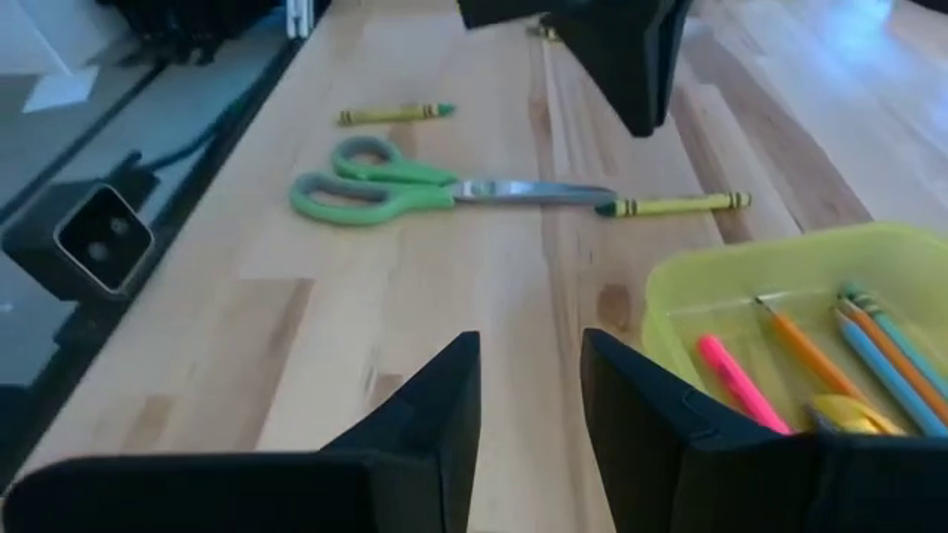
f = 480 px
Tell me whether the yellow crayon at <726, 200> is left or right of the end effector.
right
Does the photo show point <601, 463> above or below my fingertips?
below
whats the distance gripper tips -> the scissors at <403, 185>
20 cm
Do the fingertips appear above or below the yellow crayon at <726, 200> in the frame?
below
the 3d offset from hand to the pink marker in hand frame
right by 9 cm, down by 5 cm, forward by 8 cm
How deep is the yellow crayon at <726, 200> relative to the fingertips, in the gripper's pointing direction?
18 cm
